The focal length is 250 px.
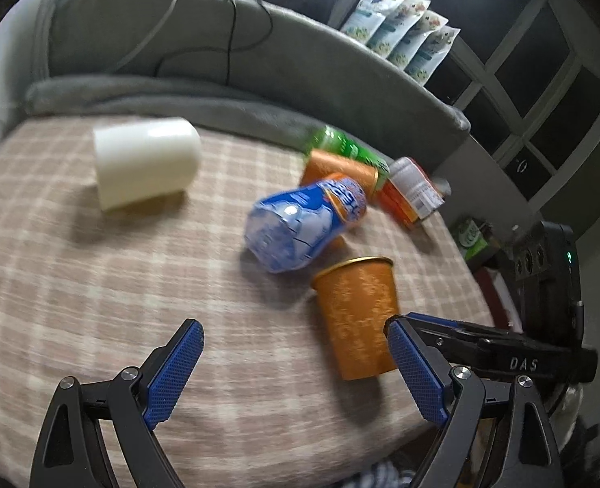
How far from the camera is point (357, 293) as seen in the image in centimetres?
17.3

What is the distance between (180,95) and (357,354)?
376 millimetres

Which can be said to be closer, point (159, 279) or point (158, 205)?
point (159, 279)

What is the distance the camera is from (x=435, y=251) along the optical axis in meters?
0.388

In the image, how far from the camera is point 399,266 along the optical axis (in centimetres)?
31.4

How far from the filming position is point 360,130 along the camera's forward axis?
415 millimetres

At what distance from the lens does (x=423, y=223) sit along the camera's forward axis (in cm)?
42.8

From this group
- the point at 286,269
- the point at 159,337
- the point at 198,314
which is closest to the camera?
the point at 159,337

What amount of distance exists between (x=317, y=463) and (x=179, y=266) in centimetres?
18.9

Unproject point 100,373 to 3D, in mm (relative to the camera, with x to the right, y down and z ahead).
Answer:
(-130, 83, 107)

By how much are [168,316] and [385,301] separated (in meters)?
0.158

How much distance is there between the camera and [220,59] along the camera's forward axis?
0.275 meters

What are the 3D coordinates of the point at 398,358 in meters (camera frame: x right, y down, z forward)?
(0.044, 0.051, 0.098)

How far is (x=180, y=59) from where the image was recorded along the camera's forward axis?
0.846 feet

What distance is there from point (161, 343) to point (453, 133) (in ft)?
1.954

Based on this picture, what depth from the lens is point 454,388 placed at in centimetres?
6.2

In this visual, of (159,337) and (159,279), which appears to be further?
(159,279)
